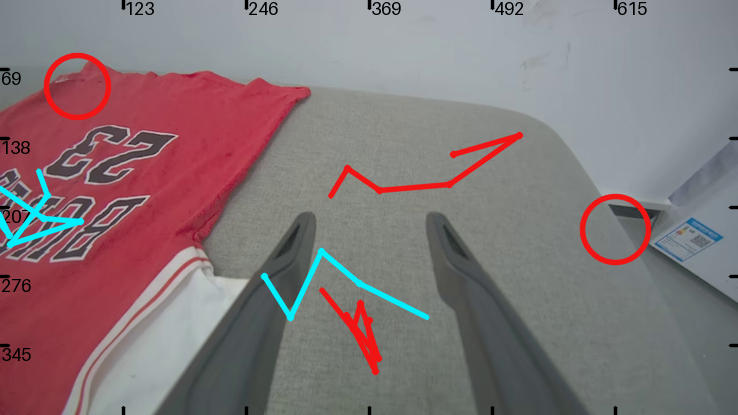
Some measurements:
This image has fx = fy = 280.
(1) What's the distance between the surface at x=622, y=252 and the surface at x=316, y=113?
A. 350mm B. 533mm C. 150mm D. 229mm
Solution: A
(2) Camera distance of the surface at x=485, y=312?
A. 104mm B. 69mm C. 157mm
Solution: B
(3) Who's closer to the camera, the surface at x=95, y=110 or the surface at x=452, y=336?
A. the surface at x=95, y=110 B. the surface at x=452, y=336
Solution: B
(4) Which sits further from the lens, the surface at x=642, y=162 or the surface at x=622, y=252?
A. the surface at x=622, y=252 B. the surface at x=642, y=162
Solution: B
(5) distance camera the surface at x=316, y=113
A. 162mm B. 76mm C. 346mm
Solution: C
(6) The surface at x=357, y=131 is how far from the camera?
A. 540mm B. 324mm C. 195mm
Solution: B
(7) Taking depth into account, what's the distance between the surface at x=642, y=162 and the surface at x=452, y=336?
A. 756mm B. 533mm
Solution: A
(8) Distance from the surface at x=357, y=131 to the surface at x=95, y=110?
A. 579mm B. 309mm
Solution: B
